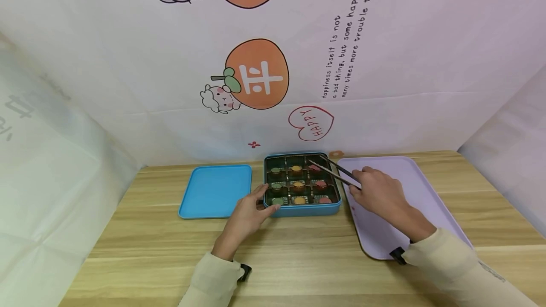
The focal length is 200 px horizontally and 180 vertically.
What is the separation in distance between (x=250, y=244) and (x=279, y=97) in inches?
14.83

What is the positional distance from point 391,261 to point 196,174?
536 millimetres

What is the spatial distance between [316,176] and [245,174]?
20.2cm

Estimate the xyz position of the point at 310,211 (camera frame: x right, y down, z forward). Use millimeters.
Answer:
(101, 155, 481)

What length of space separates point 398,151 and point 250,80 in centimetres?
50.9

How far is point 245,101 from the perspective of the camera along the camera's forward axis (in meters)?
0.45

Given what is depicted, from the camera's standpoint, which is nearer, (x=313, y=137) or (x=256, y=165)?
(x=313, y=137)

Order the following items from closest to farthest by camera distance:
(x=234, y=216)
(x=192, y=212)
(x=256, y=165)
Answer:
(x=234, y=216)
(x=192, y=212)
(x=256, y=165)

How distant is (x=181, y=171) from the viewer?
638 millimetres

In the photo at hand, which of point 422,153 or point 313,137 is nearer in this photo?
point 313,137

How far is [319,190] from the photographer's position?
1.797 ft

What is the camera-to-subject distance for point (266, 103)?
45.3 centimetres

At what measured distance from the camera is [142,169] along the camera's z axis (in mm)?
670

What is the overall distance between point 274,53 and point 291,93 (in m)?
0.10

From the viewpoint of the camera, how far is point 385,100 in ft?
1.50

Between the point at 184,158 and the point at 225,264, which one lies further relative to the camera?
the point at 184,158

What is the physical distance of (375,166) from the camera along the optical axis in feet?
1.78

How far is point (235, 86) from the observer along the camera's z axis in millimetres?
417

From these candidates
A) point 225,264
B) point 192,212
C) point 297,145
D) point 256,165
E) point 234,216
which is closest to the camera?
point 225,264

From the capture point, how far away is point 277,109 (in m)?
0.47

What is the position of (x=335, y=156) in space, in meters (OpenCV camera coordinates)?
(0.211, 0.011, 0.635)

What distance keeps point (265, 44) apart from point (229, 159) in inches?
15.56

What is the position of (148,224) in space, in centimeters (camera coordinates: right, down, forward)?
(-30.3, 20.3, 51.6)
